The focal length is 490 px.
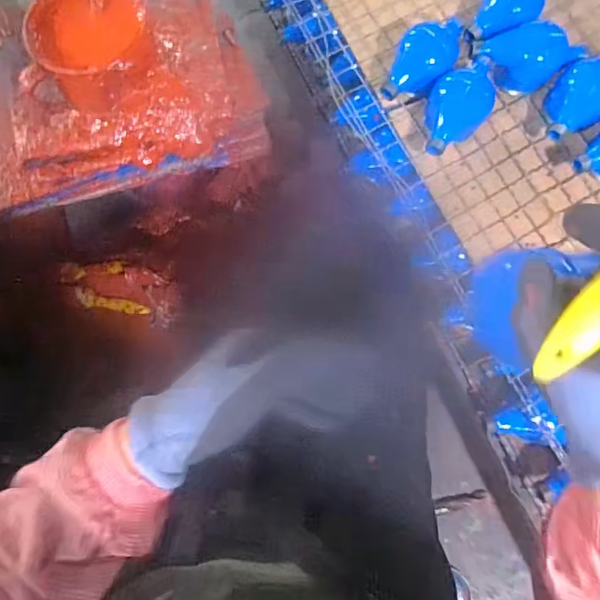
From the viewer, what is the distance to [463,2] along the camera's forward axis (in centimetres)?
74.8

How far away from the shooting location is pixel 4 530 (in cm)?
29.1

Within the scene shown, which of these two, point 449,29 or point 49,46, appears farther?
point 449,29

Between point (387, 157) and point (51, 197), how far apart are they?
465 mm

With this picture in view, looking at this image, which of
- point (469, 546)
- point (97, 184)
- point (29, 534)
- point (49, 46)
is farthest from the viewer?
point (469, 546)

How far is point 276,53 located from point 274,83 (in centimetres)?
5.8

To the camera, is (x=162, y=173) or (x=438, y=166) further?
(x=438, y=166)

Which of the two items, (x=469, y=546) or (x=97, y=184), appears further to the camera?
(x=469, y=546)

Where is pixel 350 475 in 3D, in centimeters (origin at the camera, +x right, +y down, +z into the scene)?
(4.2, 15.0, 43.8)

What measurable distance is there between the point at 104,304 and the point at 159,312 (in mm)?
98

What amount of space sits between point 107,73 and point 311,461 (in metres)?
0.448

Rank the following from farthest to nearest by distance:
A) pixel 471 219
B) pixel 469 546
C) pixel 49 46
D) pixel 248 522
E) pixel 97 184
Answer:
pixel 469 546, pixel 471 219, pixel 97 184, pixel 49 46, pixel 248 522

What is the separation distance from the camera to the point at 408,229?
0.699 meters

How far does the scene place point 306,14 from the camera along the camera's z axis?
0.734 meters

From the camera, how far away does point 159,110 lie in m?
0.551

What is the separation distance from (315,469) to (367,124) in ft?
1.649

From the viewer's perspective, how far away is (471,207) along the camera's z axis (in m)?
0.690

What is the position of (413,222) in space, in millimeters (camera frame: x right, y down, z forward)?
(160, -113, 695)

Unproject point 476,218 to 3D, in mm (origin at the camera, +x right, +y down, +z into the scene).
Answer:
(243, -116, 684)

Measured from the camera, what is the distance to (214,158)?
2.129 ft

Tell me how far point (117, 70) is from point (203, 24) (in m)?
0.184

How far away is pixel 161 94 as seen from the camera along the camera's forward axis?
545 mm

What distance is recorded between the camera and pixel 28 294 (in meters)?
0.792
